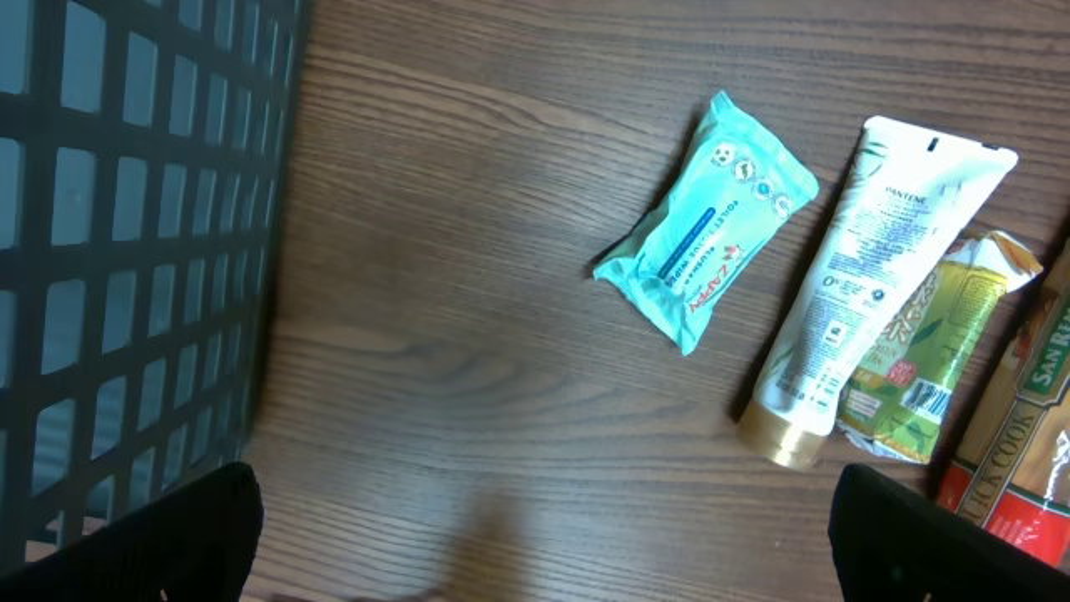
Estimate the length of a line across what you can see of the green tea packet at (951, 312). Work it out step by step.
Actual span ~ 13.9 cm
Edge pixels: (870, 451), (1000, 232)
Span in the image = sqrt((1000 - 870)**2 + (451 - 232)**2) = 255 px
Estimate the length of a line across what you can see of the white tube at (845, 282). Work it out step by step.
Actual span ~ 21.1 cm
Edge pixels: (741, 437), (947, 133)
Span in the image = sqrt((947 - 741)**2 + (437 - 133)**2) = 367 px
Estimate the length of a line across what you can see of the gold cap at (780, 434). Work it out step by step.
Actual span ~ 2.5 cm
Edge pixels: (768, 457), (787, 421)
Span in the image = sqrt((787 - 768)**2 + (457 - 421)**2) = 41 px
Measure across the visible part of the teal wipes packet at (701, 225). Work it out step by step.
Actual span ~ 12.3 cm
Edge pixels: (638, 306), (773, 136)
Span in the image = sqrt((773 - 638)**2 + (306 - 136)**2) = 217 px
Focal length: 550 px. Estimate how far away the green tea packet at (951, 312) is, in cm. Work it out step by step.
Distance = focal length * actual span / span in the image = 550 * 13.9 / 255 = 30.0 cm
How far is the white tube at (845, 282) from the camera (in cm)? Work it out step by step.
Distance = focal length * actual span / span in the image = 550 * 21.1 / 367 = 31.6 cm
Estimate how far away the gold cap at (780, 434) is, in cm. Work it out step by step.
Distance = focal length * actual span / span in the image = 550 * 2.5 / 41 = 33.5 cm
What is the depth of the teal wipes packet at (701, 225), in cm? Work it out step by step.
Distance = focal length * actual span / span in the image = 550 * 12.3 / 217 = 31.2 cm
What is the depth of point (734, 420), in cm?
35.6
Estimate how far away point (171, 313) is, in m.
0.205
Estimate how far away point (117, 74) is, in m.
0.156
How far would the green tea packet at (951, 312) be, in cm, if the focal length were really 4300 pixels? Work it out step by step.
Distance = focal length * actual span / span in the image = 4300 * 13.9 / 255 = 234.4 cm
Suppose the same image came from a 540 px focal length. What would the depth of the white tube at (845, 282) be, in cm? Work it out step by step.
Distance = focal length * actual span / span in the image = 540 * 21.1 / 367 = 31.0 cm
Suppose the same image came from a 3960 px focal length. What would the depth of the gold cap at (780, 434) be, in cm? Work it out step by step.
Distance = focal length * actual span / span in the image = 3960 * 2.5 / 41 = 241.5 cm
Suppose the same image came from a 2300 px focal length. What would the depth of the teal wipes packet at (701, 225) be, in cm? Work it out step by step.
Distance = focal length * actual span / span in the image = 2300 * 12.3 / 217 = 130.4 cm
